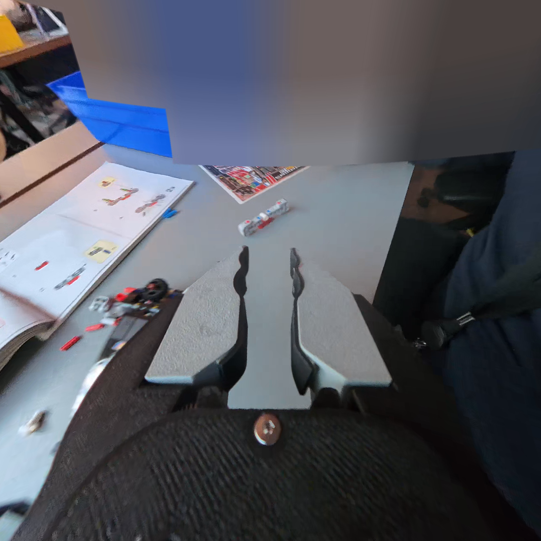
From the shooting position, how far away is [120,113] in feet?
1.225

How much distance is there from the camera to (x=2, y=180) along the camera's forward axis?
1.412 feet

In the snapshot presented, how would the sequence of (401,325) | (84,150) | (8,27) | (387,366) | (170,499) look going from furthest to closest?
(8,27)
(84,150)
(401,325)
(387,366)
(170,499)

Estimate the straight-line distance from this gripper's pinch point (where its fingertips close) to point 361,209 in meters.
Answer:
0.192

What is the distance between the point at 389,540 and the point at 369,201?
0.313 metres

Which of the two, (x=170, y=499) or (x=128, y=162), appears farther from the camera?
(x=128, y=162)

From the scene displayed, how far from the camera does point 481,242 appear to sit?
189 mm

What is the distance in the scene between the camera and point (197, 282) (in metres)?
0.100

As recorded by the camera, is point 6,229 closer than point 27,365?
No

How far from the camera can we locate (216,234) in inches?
11.52

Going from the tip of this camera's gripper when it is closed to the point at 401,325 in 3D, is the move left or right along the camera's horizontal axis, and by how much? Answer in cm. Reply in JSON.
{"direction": "right", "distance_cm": 14.0}

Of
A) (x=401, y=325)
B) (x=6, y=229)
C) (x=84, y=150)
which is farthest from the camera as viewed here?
(x=84, y=150)

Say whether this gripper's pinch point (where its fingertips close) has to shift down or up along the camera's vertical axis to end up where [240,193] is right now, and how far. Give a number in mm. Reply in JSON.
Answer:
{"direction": "up", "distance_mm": 99}

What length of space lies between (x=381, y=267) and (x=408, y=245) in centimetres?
9.3

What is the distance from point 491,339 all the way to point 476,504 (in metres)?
0.198

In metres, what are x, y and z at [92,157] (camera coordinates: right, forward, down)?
(-0.347, 0.444, -0.220)

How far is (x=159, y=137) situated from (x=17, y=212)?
0.256 meters

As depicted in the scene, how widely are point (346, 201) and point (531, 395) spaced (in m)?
0.243

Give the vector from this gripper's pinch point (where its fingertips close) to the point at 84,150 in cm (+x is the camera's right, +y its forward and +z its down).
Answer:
(-38.3, 31.5, -23.3)

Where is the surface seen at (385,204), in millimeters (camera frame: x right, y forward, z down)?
(148, 291, -85)

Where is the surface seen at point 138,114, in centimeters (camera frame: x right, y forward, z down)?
(-20.7, 35.4, -24.3)

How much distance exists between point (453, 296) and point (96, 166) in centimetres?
57.7

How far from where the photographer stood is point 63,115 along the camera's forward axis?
79.16 inches

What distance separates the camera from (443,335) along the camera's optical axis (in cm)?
19.5

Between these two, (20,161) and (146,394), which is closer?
(146,394)

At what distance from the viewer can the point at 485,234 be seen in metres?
0.190

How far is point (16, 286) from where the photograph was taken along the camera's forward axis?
269mm
